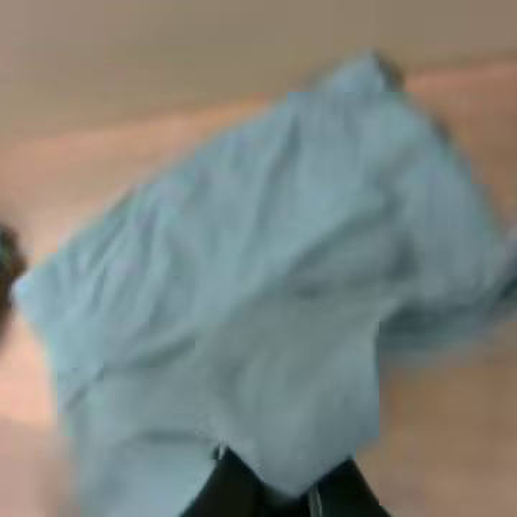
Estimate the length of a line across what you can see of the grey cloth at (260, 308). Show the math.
True size ~ 48.4 cm
Endpoints: (72, 451), (460, 159)
Size in pixels = sqrt((460 - 72)**2 + (451 - 159)**2) = 486 px
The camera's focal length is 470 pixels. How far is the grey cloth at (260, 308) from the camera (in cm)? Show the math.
Distance from the camera = focal length * true size / size in pixels = 470 * 48.4 / 486 = 46.8 cm
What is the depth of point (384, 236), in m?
0.42
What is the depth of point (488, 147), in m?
0.42
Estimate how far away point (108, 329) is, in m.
0.51
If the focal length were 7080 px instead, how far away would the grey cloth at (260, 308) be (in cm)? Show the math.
Distance from the camera = focal length * true size / size in pixels = 7080 * 48.4 / 486 = 705.1 cm
